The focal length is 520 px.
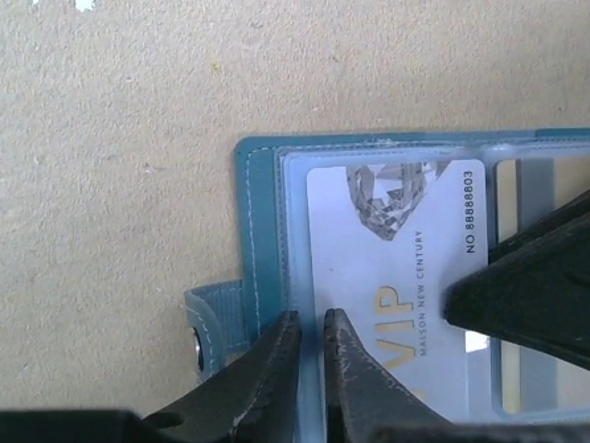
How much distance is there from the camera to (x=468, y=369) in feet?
0.518

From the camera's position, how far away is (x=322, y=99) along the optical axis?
15.4 cm

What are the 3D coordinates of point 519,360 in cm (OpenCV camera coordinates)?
(7.3, 4.6, 16.1)

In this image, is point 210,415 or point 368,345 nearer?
point 210,415

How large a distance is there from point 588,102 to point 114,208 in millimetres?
162

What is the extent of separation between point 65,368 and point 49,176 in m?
0.052

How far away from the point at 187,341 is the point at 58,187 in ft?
0.179

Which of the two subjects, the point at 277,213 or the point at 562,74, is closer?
the point at 277,213

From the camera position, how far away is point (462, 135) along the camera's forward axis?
0.542 ft

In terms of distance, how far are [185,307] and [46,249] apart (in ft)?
0.129

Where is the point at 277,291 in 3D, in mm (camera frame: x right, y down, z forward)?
(-5, 20, 148)

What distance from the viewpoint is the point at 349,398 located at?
82mm

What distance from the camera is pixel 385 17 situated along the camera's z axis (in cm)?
15.7

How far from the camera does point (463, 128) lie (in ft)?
0.542

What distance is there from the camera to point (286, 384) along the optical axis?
10.2 centimetres

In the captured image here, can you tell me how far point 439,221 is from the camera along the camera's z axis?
0.153m

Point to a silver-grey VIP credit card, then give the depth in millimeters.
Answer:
[393,245], 151 millimeters
